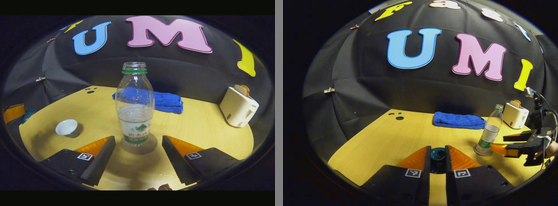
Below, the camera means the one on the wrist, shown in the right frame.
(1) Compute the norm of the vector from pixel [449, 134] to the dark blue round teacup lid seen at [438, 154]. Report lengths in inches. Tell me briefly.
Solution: It comes to 15.1 inches.
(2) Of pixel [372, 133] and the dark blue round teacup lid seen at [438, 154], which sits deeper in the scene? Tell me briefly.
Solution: My answer is pixel [372, 133].
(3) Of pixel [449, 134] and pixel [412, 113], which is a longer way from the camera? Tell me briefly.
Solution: The more distant is pixel [412, 113].
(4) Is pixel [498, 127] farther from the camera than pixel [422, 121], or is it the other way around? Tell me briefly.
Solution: I think pixel [422, 121].
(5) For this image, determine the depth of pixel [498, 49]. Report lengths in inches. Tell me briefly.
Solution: 12.8 inches.
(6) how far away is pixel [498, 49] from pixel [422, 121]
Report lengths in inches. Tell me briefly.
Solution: Roughly 29.9 inches.
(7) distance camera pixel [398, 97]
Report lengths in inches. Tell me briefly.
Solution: About 26.3 inches.
